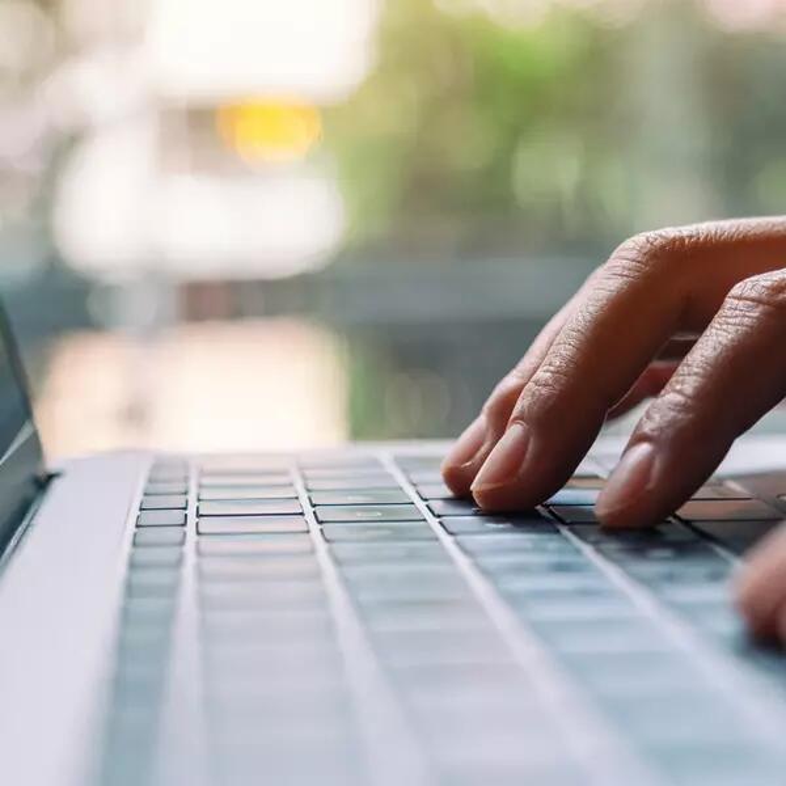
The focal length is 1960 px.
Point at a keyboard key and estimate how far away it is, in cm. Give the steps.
Position in the image: (439, 649)
Endpoints: (375, 646), (508, 653)
Apparent size = sqrt((508 - 375)^2 + (653 - 646)^2) = 133 px
Actual size ≈ 1.5 cm
Depth = focal length * actual size / apparent size = 1960 * 1.5 / 133 = 22.1 cm
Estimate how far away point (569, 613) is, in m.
0.233
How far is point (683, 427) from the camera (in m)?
0.284
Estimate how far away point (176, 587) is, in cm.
24.8
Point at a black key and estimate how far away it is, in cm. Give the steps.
Position in the image: (638, 535)
Endpoints: (575, 535), (697, 536)
Apparent size = sqrt((697 - 575)^2 + (536 - 535)^2) = 122 px
Actual size ≈ 1.7 cm
Depth = focal length * actual size / apparent size = 1960 * 1.7 / 122 = 27.3 cm
